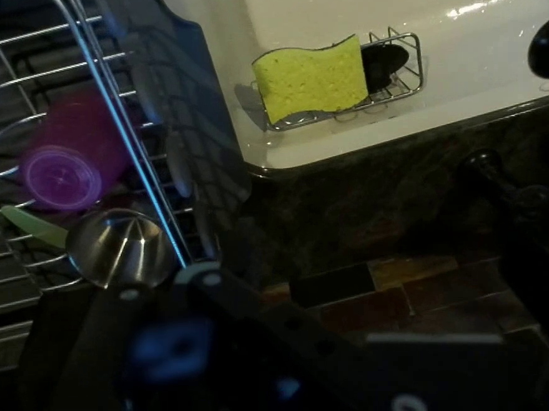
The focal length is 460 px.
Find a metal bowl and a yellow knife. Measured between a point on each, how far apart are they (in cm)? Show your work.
Metal bowl: at (119, 249), depth ≈ 41.6 cm
Yellow knife: at (35, 227), depth ≈ 39.1 cm
Difference in the image plane ≈ 6.6 cm
Depth difference = 41.6 − 39.1 = 2.5 cm
Distance = √(difference in the image plane² + depth difference²) = √(6.6² + 2.5²) = 7.1 cm
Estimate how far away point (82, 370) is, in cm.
8.5
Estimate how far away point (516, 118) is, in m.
0.488
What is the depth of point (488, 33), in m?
0.639
